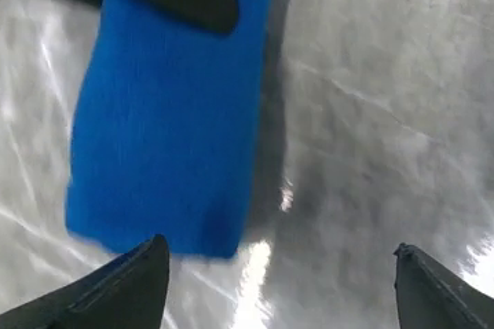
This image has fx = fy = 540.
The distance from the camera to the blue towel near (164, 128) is 6.9 inches.
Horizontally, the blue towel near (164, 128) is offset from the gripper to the left.
